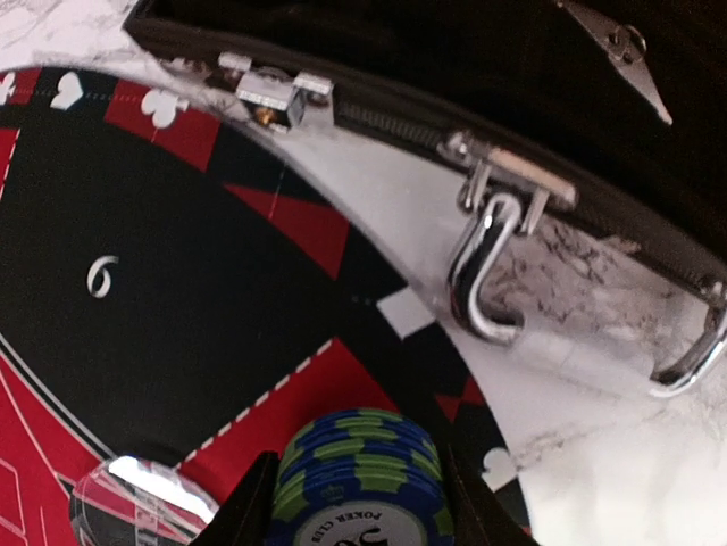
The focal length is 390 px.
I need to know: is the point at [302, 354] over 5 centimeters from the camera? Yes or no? yes
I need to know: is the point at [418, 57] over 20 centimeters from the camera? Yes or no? no
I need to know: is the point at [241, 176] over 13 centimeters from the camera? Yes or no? no
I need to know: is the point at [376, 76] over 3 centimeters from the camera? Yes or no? yes
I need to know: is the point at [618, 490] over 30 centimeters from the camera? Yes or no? no
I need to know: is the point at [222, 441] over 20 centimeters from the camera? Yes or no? no
